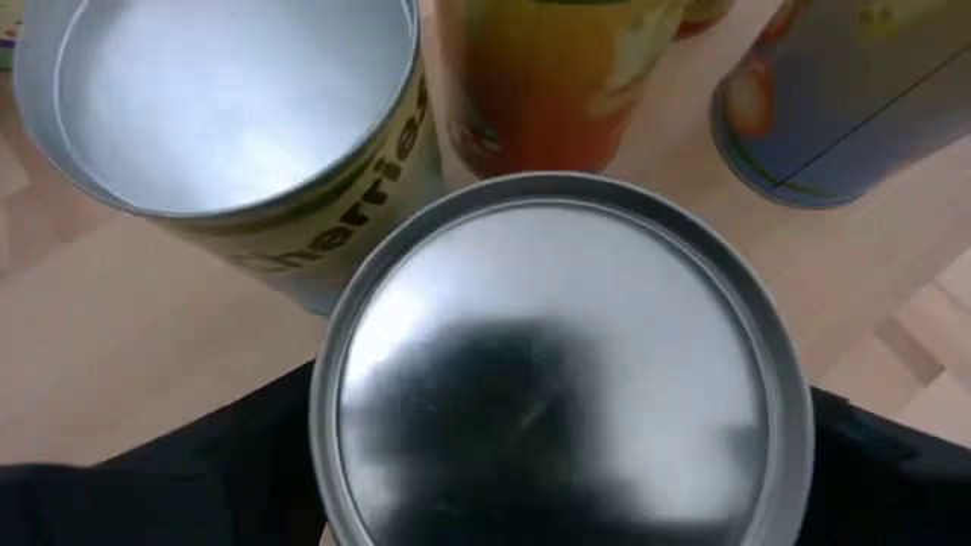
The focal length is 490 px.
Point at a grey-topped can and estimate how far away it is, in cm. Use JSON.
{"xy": [562, 393], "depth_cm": 7.3}
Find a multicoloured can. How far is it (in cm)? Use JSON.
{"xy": [838, 105], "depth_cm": 13.2}
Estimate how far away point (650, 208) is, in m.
0.08
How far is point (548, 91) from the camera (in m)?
0.12
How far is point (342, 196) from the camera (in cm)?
8.2
